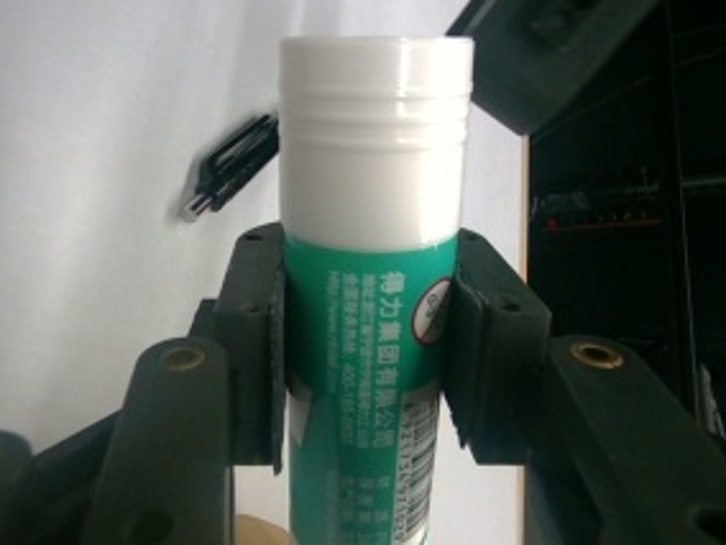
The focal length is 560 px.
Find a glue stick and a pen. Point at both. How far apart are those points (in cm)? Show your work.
Glue stick: at (374, 90), depth ≈ 7.0 cm
Pen: at (244, 154), depth ≈ 19.8 cm
Difference in the image plane ≈ 3.3 cm
Depth difference = 19.8 - 7.0 = 12.8 cm
Straight-line distance = √(difference in the image plane² + depth difference²) = √(3.3² + 12.8²) = 13.2 cm
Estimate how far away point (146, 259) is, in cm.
16.9
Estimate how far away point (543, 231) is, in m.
1.79
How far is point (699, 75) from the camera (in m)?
1.26
